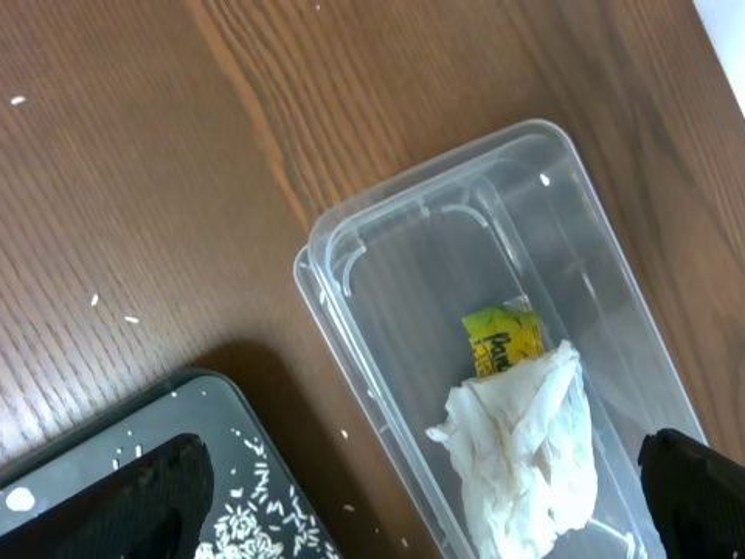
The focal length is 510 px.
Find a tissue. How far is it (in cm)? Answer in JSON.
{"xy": [514, 435], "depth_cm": 29.7}
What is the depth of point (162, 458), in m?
0.08
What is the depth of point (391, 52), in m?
0.33
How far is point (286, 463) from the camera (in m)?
0.30
